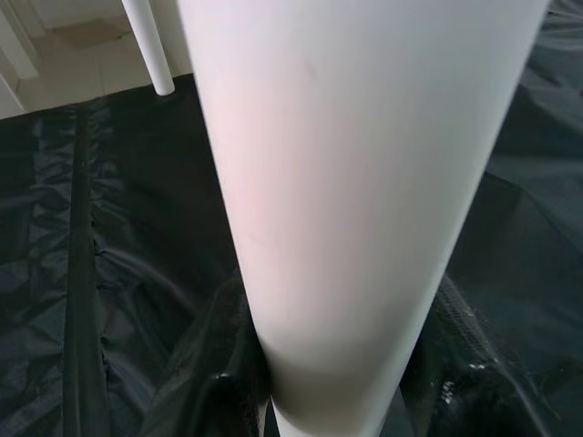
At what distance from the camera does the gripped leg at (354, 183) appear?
5.0 cm.
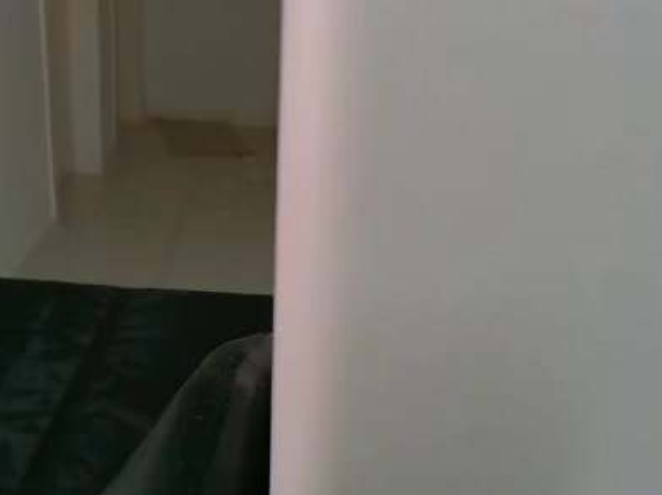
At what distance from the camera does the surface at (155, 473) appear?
6.3 cm.
